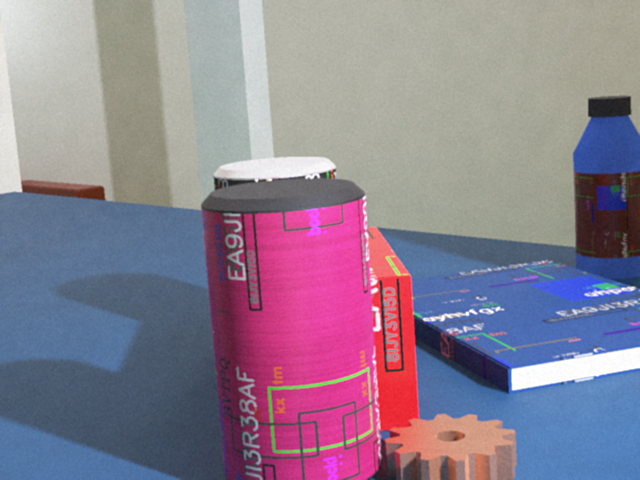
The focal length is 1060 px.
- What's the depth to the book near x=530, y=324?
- About 24 inches.
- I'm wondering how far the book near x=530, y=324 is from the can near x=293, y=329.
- About 9 inches.
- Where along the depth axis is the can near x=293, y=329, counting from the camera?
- About 16 inches.
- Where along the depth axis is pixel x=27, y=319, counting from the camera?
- About 30 inches.
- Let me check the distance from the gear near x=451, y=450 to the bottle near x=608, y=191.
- About 15 inches.
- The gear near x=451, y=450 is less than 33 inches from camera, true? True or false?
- True.
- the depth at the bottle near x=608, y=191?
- About 30 inches.
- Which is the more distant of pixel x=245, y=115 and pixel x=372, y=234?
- Pixel x=245, y=115.
